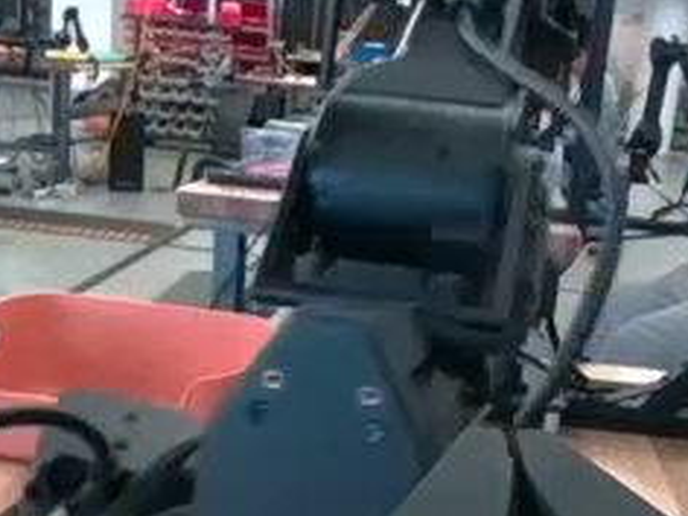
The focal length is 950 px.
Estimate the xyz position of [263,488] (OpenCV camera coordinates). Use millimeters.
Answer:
(-18, 54, 222)

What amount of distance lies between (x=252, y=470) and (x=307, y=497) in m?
0.01

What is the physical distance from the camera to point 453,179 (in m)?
0.25

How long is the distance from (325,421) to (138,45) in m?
5.11

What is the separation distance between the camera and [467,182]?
0.825ft

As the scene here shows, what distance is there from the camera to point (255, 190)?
6.114 ft

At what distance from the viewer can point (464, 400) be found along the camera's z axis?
0.787ft

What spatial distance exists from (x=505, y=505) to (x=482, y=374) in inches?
6.33

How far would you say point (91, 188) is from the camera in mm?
5553

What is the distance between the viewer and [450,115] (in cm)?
26.1

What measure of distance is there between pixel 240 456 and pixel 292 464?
13 millimetres

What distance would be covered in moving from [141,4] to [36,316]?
4633 mm

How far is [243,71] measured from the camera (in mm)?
5113

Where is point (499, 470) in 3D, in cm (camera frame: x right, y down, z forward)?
(1.5, 2.1, 8.9)

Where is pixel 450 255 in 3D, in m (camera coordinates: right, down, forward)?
(0.029, -0.001, 0.253)

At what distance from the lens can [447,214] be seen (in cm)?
25.1

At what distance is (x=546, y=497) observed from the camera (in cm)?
8.4
